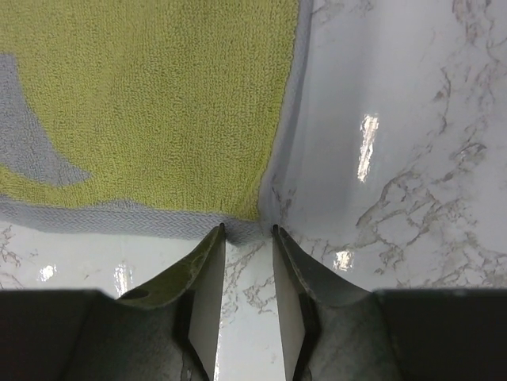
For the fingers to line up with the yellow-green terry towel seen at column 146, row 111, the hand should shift 47 mm left.
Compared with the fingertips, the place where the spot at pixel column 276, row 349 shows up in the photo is lower.
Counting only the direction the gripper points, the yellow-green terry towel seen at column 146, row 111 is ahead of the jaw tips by 41 mm.
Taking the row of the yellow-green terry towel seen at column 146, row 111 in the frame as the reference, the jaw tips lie below it.
